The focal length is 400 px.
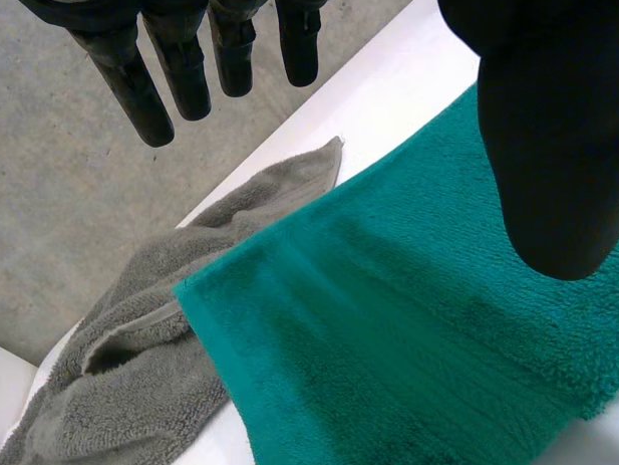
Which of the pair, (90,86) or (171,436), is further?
(90,86)

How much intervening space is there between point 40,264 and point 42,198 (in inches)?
3.96

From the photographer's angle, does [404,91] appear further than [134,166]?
No

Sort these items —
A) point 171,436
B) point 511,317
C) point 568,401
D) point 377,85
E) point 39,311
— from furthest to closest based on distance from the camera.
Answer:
point 39,311, point 377,85, point 171,436, point 511,317, point 568,401

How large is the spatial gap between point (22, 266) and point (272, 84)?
47.8cm

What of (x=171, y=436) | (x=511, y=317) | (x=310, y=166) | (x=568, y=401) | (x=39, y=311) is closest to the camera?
(x=568, y=401)

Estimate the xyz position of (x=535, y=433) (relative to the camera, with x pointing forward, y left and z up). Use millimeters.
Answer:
(134, -78, -70)

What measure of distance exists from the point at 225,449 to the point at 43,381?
1.488 feet

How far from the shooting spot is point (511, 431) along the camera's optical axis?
0.139 m

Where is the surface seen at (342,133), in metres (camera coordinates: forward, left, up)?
(0.448, -0.038, 0.113)

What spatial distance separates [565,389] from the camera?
137 millimetres

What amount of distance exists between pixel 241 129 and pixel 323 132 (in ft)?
0.717

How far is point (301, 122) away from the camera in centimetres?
60.9

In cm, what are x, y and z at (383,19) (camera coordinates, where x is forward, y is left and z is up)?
(72.7, -13.8, 39.5)

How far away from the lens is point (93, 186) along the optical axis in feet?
1.946

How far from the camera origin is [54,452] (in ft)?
0.779

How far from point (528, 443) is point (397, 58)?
492 millimetres

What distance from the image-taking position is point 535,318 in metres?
0.160

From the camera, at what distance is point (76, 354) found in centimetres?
28.9

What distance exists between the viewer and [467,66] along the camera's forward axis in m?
0.362

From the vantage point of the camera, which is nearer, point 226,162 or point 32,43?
point 32,43

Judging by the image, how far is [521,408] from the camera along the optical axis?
141mm

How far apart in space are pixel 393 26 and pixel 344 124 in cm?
33.2
